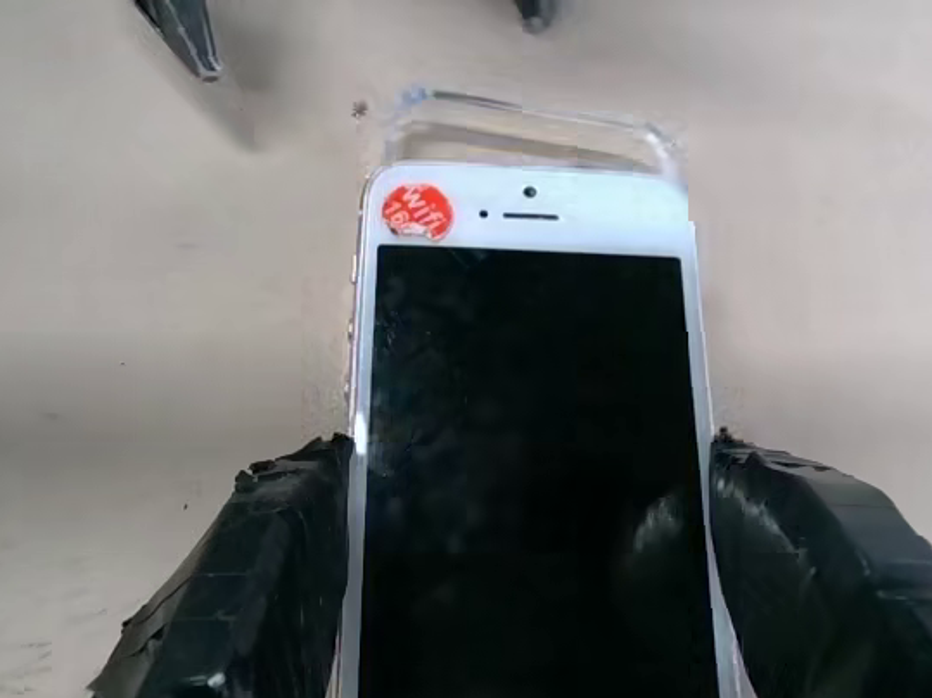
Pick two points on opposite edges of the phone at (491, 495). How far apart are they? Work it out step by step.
Actual size ≈ 5.1 cm
Opposite edges: (350, 495), (701, 495)
Apparent size = 701 - 350 = 351 px
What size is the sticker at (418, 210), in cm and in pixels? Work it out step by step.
Actual size ≈ 1.1 cm
Opposite edges: (385, 204), (451, 216)
Apparent size = sqrt((451 - 385)^2 + (216 - 204)^2) = 67 px
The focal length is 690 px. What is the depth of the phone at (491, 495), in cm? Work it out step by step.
Depth = focal length * actual size / apparent size = 690 * 5.1 / 351 = 10.0 cm
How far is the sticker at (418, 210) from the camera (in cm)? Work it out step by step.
Depth = focal length * actual size / apparent size = 690 * 1.1 / 67 = 11.3 cm
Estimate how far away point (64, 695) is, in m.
0.093
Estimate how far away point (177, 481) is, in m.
0.103
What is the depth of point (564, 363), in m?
0.106
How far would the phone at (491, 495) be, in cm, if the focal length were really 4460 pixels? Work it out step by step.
Depth = focal length * actual size / apparent size = 4460 * 5.1 / 351 = 64.8 cm
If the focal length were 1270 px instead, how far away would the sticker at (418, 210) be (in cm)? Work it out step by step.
Depth = focal length * actual size / apparent size = 1270 * 1.1 / 67 = 20.9 cm
